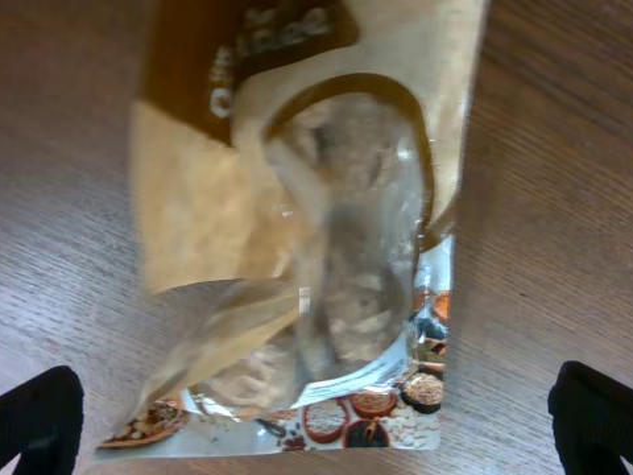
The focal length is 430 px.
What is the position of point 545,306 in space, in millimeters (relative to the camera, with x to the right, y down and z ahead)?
(101, 30, 183)

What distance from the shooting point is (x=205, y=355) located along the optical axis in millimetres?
145

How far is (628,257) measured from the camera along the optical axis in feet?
0.568

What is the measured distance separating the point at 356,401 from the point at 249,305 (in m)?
0.076

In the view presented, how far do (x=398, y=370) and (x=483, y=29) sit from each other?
0.135 metres

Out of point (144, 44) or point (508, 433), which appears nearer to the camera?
point (144, 44)

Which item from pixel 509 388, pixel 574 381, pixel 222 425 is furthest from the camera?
pixel 509 388

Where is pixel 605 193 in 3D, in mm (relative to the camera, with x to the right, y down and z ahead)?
(118, -18, 168)

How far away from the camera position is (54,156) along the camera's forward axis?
0.628 feet

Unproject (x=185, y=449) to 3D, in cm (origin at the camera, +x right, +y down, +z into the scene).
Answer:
(-5.0, 8.1, 16.5)

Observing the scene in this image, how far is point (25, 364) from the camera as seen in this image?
0.728 feet

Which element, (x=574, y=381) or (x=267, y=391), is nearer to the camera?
(x=574, y=381)

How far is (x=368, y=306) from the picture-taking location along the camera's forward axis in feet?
0.475

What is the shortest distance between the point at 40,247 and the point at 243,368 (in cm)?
12.7

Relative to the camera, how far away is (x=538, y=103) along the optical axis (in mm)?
162

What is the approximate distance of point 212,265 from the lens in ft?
0.464

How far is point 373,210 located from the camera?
0.445ft

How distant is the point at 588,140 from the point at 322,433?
0.161 metres

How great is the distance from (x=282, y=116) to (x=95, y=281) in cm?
13.6

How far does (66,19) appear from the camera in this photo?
176mm

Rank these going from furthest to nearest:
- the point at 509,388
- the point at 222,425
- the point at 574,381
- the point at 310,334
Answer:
the point at 509,388
the point at 222,425
the point at 310,334
the point at 574,381

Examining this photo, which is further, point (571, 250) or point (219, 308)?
point (571, 250)

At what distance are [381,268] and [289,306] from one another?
0.109 ft
